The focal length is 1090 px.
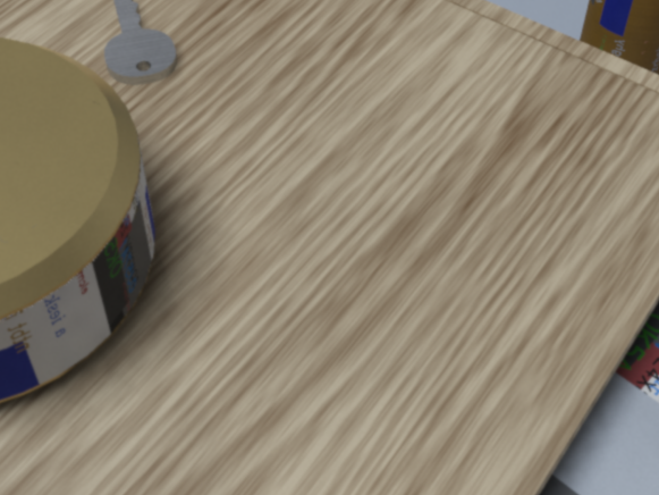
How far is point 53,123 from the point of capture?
0.770 feet

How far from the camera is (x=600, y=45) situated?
0.61m

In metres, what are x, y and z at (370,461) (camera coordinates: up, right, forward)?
(-0.044, 0.008, 0.224)

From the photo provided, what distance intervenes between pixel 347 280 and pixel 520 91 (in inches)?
3.13

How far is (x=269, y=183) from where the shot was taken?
0.27m

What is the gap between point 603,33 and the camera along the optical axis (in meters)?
0.60

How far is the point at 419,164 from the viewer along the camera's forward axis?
0.28 m

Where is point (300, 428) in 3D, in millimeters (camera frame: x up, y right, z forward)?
(-38, -6, 229)

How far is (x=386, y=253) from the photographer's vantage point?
0.846ft

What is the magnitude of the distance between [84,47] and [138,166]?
84 millimetres

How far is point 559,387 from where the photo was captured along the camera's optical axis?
0.771 ft

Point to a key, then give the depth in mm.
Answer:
(137, 47), 298 mm

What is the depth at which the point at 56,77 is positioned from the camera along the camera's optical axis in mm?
244
